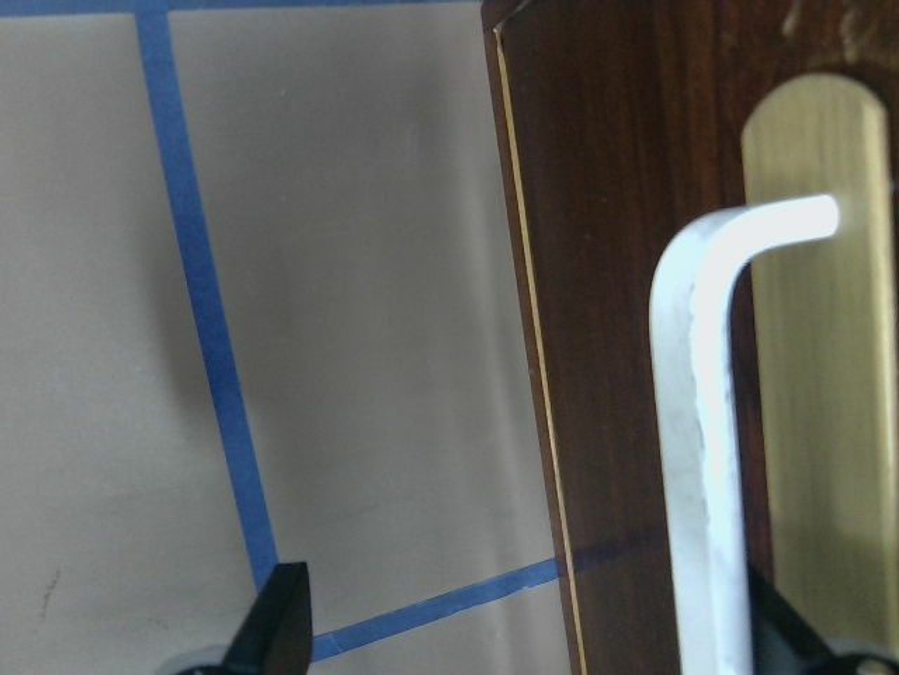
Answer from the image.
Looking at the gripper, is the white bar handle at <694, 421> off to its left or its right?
Right.
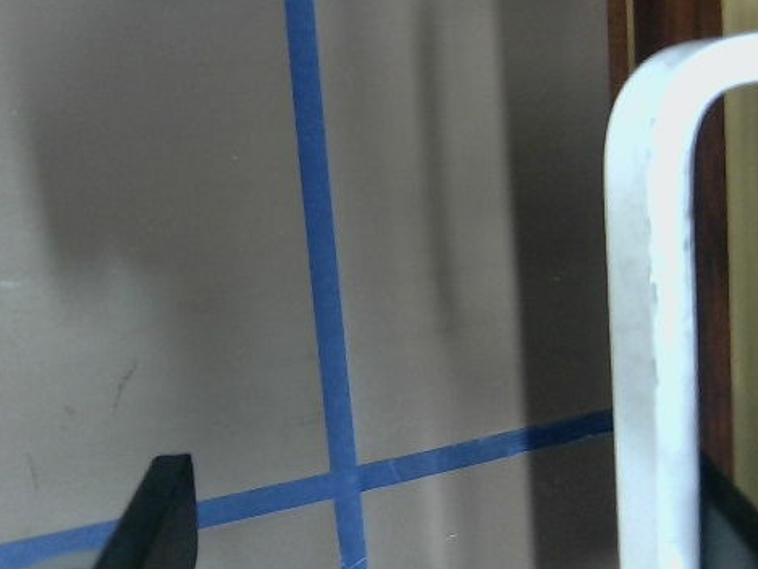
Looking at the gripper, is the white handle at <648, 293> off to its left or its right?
Right.
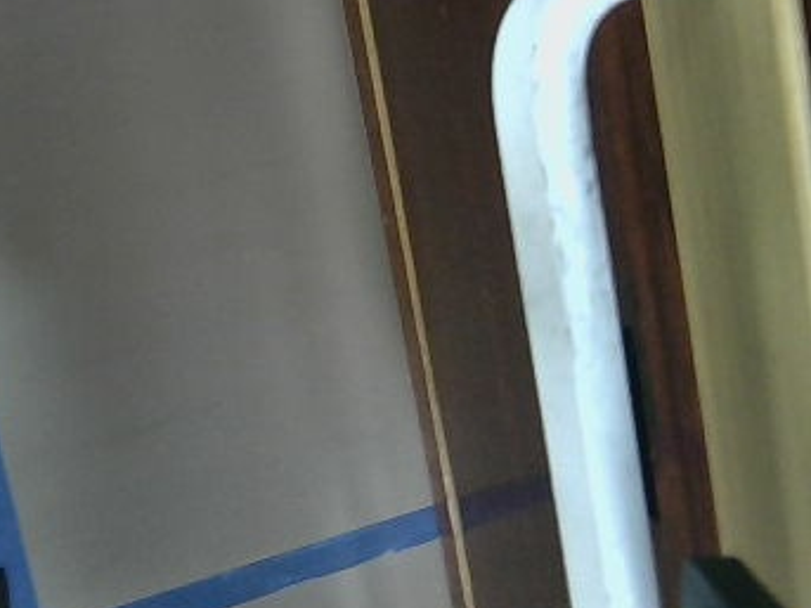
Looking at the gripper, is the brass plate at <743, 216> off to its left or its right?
Right.
